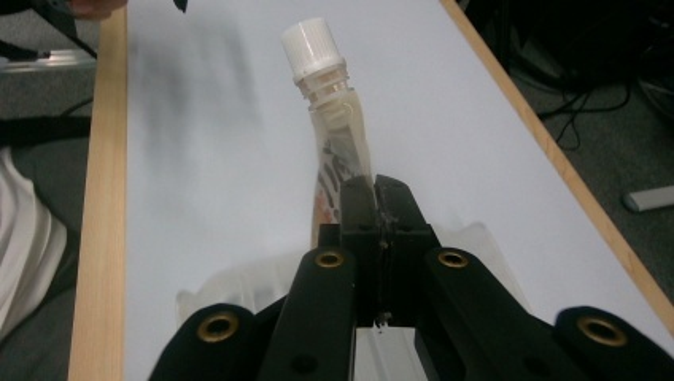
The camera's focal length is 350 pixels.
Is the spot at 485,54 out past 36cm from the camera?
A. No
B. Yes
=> B. Yes
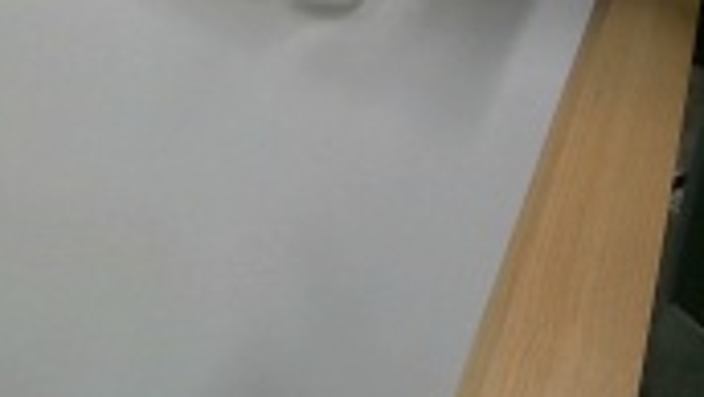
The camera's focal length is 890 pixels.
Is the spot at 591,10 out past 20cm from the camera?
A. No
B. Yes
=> B. Yes
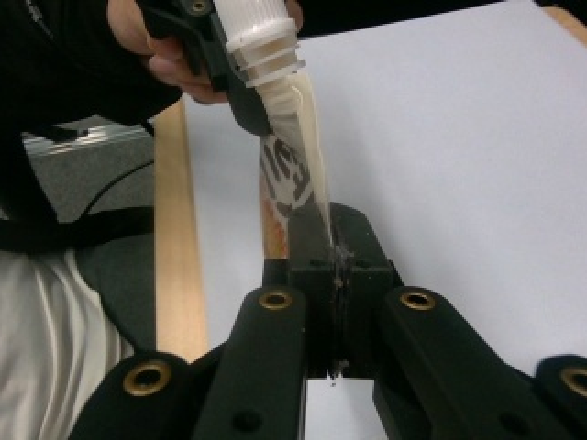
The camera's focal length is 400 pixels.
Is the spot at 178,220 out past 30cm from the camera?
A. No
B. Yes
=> B. Yes
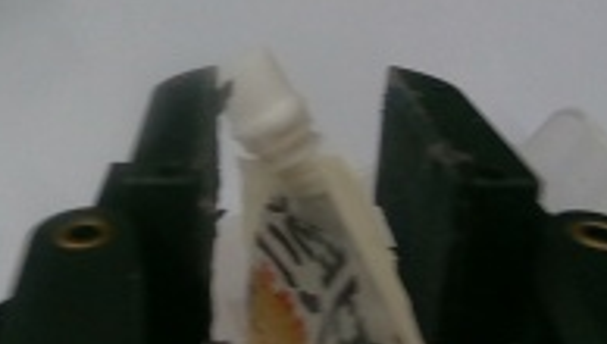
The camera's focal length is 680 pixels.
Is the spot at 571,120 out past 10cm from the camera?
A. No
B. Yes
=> B. Yes
